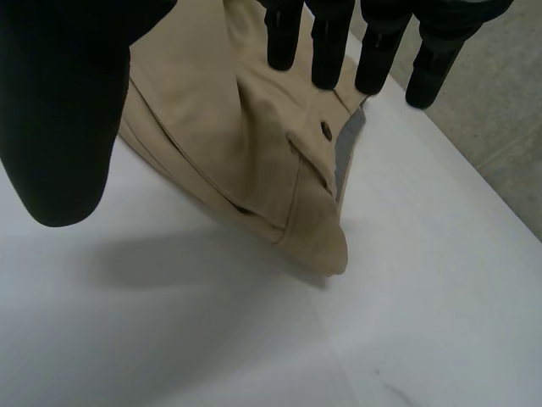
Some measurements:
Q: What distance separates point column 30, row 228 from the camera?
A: Around 13.1 cm.
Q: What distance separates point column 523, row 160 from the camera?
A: Around 55.1 cm.
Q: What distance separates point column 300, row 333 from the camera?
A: Around 16.4 cm.
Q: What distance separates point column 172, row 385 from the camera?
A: Around 12.1 cm.
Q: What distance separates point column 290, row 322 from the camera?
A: Around 16.5 cm.
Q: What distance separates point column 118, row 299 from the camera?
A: Around 13.1 cm.
